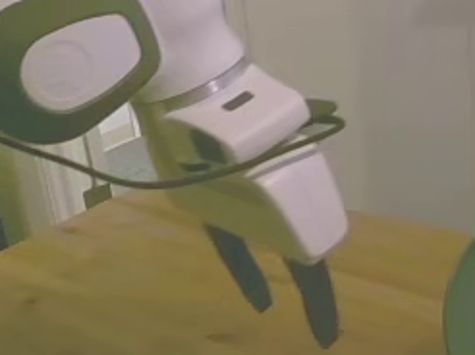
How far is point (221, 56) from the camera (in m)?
0.51
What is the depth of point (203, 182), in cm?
56.8
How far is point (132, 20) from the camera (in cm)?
45.5
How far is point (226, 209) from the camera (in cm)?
55.8
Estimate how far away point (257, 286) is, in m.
0.64
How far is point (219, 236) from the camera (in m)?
0.62
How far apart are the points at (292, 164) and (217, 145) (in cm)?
4.9
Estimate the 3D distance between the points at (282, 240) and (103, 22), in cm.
18.6
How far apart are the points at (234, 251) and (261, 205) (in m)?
0.13
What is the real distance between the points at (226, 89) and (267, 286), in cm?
21.5
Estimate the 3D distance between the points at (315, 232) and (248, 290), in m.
0.17
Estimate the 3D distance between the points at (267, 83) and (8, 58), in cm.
16.8
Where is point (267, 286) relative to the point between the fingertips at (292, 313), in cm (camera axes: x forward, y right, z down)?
3.4, -2.1, -1.3
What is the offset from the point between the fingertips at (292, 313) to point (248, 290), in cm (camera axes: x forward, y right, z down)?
2.3, -3.6, -1.2
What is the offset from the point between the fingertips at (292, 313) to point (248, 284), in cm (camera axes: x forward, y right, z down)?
2.2, -3.6, -1.7
